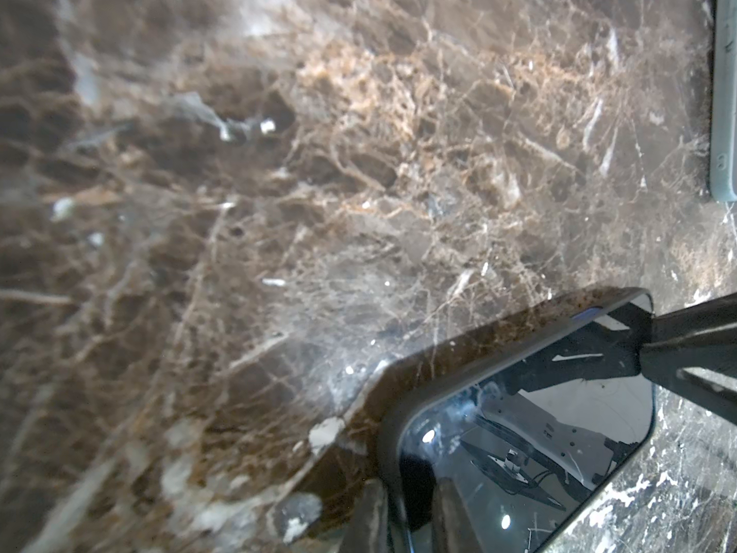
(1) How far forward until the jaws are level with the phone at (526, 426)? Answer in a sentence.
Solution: Moving straight along its axis, the tool tip reaches the level of the phone at (526, 426) after 0.029 meters.
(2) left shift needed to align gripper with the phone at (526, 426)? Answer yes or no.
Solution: No
